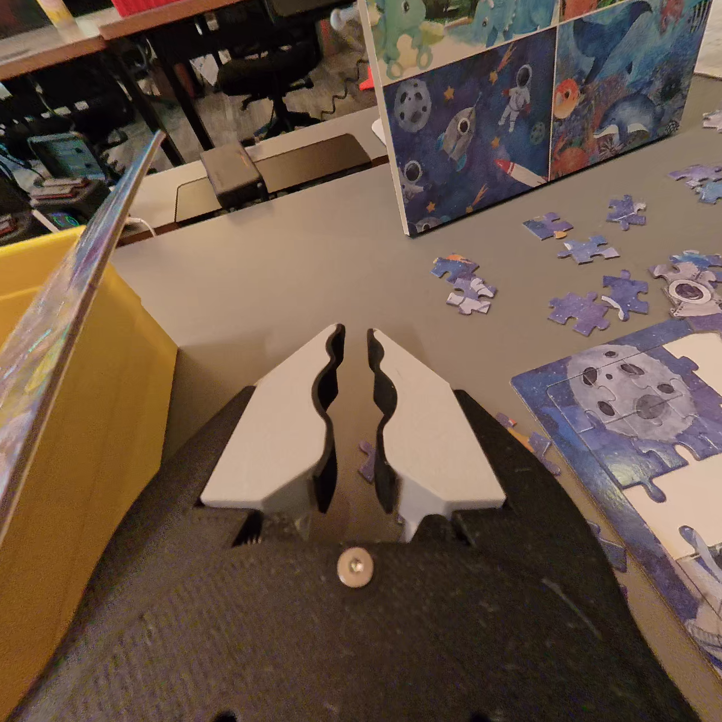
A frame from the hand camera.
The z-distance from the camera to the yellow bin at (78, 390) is 0.143 m.
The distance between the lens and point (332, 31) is 3.027 m.
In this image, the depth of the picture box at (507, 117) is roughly 0.256 m.
